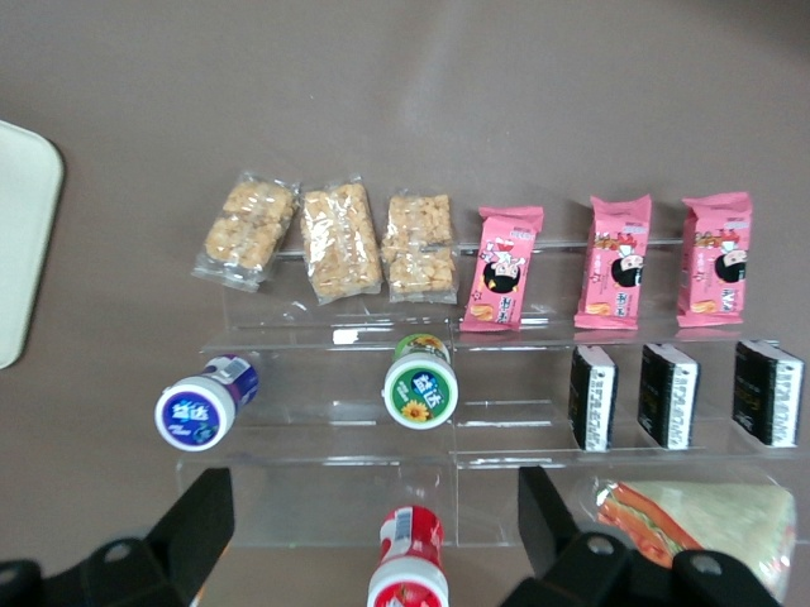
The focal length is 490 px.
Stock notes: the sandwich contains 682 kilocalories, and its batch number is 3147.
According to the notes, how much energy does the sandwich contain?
The sandwich contains 682 kilocalories.

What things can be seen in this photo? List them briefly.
Wrapped snacks, pink packets, small bottles, black boxes, a sandwich, a clear tiered stand, gripper fingers

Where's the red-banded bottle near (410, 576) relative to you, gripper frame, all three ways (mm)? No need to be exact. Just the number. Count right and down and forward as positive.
(+9, +146, +148)

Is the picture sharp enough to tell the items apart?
Yes, the items are easy to tell apart, though the image is slightly soft.

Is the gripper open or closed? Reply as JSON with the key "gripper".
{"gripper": "open"}

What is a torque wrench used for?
A torque wrench is used to tighten a nut or bolt to a chosen amount of torque.

